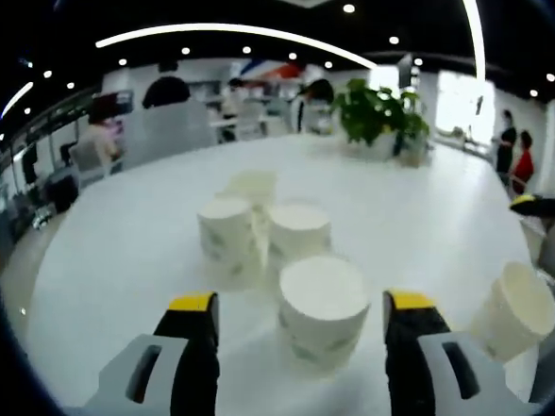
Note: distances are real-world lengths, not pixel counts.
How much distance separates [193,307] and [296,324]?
54 mm

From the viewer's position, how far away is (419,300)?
0.240 ft

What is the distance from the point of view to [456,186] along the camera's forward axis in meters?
0.442

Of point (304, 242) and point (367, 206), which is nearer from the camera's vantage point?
point (304, 242)

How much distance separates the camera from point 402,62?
1.375m

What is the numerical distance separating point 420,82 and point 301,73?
3344 mm

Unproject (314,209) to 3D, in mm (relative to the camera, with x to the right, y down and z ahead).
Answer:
(33, 2, 178)

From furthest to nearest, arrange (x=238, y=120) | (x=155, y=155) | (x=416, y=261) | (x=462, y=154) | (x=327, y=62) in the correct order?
(x=327, y=62)
(x=238, y=120)
(x=462, y=154)
(x=155, y=155)
(x=416, y=261)

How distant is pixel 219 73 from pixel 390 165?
16.222ft

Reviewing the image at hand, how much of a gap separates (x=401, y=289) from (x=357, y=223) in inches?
5.51

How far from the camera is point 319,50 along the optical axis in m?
4.728

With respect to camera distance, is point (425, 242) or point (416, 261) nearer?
point (416, 261)

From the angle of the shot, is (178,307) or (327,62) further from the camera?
(327,62)

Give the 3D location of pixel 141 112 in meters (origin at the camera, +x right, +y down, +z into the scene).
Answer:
(-0.635, -0.428, 0.685)

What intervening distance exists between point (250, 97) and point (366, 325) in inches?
210.34

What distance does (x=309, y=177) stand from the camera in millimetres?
488

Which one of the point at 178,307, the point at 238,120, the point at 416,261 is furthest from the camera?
the point at 238,120

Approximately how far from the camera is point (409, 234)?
262 millimetres

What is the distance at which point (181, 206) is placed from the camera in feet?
1.236

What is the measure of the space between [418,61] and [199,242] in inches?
227.12

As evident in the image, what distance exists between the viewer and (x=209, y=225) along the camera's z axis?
0.170 m

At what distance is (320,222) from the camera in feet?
0.520

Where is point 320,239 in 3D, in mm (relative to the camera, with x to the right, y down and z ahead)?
(33, 24, 153)
